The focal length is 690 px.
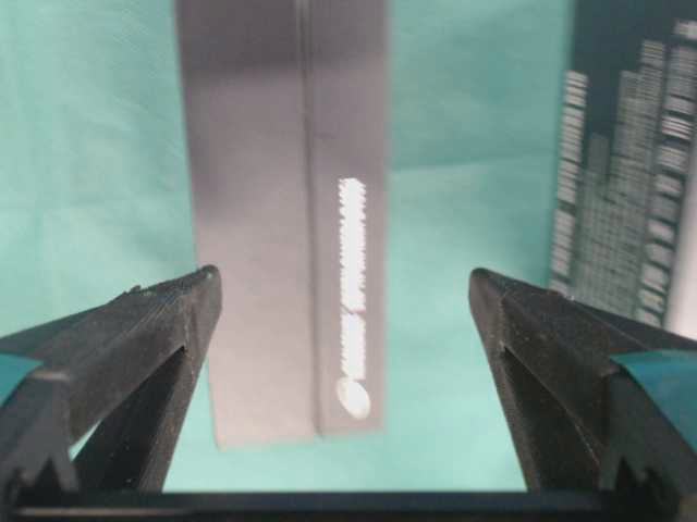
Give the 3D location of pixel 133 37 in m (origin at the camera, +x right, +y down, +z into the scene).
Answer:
(-0.072, -0.077, 0.244)

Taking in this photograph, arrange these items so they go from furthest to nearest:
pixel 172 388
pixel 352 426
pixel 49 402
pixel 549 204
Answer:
pixel 549 204, pixel 352 426, pixel 172 388, pixel 49 402

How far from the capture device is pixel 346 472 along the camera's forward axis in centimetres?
33.7

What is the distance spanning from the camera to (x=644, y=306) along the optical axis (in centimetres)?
23.8

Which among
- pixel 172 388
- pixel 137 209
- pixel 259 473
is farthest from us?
pixel 259 473

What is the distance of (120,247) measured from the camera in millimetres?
273

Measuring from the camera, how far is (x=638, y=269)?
0.239m

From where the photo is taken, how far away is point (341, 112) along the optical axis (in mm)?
178

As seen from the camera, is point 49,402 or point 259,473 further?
point 259,473

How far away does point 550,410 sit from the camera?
13.3cm

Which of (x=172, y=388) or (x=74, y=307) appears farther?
(x=74, y=307)

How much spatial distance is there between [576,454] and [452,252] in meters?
0.179

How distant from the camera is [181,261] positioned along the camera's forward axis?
0.919 ft

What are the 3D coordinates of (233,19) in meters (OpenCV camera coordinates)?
(-0.025, -0.057, 0.167)

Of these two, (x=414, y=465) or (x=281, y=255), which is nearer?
(x=281, y=255)

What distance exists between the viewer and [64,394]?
3.66 inches

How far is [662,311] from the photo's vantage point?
0.228 metres

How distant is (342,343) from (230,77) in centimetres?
8.2

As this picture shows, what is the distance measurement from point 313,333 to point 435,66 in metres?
0.125

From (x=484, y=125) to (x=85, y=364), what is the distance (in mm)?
215

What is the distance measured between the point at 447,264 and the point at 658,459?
216 mm

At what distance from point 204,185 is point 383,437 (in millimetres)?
193

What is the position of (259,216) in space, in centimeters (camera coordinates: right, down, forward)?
(-2.1, -1.0, 18.6)
